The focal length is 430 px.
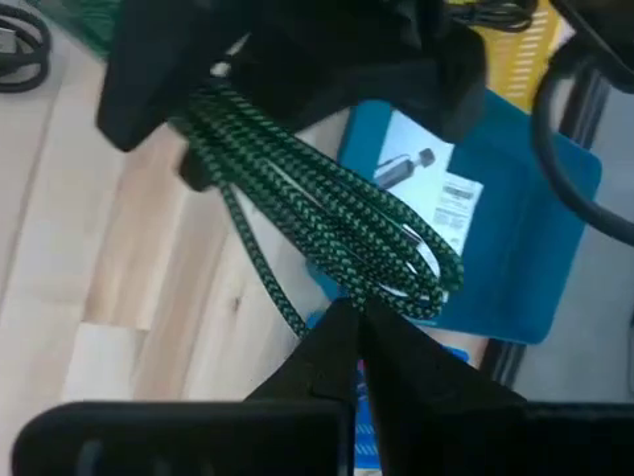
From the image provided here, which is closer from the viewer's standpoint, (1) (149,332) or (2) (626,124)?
(1) (149,332)

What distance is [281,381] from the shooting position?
6.4cm

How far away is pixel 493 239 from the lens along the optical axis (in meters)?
0.448

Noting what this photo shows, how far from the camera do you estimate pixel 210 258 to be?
0.314 m

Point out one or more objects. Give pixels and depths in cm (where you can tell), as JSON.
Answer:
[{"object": "teal bin", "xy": [554, 198]}, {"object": "coil", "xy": [349, 249], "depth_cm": 11.0}, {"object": "coiled green-and-black braided cable", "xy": [329, 210]}]

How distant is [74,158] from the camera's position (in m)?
0.262

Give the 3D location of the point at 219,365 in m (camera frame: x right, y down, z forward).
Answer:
(-0.075, 0.099, 0.333)

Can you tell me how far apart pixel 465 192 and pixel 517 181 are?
0.314ft

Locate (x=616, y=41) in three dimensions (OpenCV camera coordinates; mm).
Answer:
(74, -49, 106)

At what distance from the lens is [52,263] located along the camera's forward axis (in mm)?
266

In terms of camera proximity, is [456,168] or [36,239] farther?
[456,168]

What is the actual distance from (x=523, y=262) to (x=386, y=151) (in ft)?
0.709

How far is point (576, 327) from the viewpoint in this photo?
2.108 metres

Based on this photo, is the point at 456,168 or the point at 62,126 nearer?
the point at 62,126

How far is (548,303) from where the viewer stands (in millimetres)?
415

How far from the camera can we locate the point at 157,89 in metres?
0.089

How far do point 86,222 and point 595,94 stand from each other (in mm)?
502
